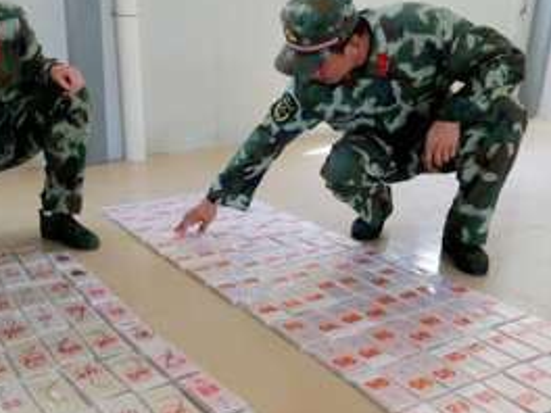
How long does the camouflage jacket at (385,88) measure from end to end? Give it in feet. 2.7 feet
